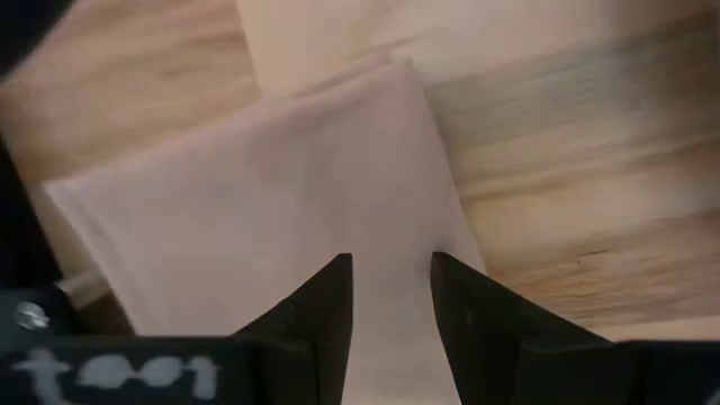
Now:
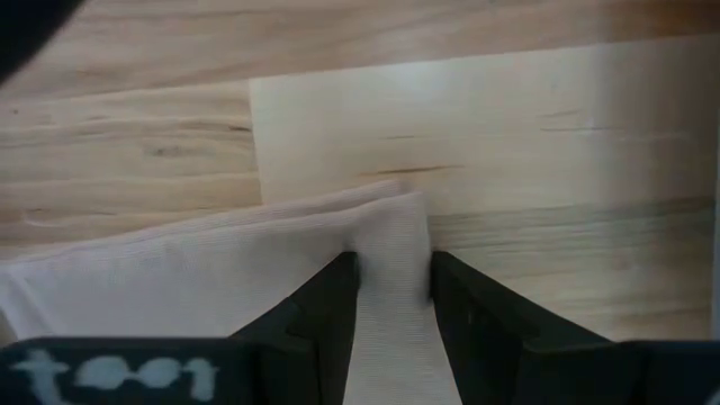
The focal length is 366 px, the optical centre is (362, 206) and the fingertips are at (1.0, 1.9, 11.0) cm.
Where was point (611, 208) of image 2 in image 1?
[609, 45]
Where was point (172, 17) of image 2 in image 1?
out of view
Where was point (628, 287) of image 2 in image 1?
[641, 126]
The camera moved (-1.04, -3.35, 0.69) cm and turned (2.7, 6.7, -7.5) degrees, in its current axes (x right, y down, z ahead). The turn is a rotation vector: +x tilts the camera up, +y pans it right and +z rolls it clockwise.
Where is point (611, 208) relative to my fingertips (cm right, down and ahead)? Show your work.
In image 1: (609, 45)
Lens distortion: small
With the camera's turn undone = (609, 45) rotated by (-2.7, -6.7, 7.5) degrees = (563, 103)
Parallax in y = 103 - 208 = -105 px
Pixels from centre = 103 - 206 = -103 px
Depth = (focal length × move down - pixels from centre × move ahead) / parallax = (366 × (-3.35) - (-103) × 0.69) / (-105) = (-1226.1 - (-71.07)) / (-105) = -1155.03 / (-105) = 11.0 cm
Right of the camera = (x - centre x) × depth / focal length = (611 - 362) × 11.0 / 366 = 7.5 cm
Down from the camera = (y - centre y) × depth / focal length = (208 - 206) × 11.0 / 366 = 0.1 cm
Offset = (right, down, depth) - fingertips = (7.5, 0.1, 11.0) - (1.0, 1.9, 11.0) = (6.5, -1.8, 0.0) cm
Between the fingers? no
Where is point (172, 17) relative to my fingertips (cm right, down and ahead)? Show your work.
In image 1: out of view, so can't triangulate
Depth by eye ≈ 10.3 cm
Right of the camera = (x - centre x) × depth / focal length = (172 - 362) × 10.3 / 366 = -5.3 cm
Down from the camera = (y - centre y) × depth / focal length = (17 - 206) × 10.3 / 366 = -5.3 cm
Offset = (right, down, depth) - fingertips = (-5.3, -5.3, 10.3) - (1.0, 1.9, 11.0) = (-6.3, -7.2, -0.7) cm
Between the fingers? no
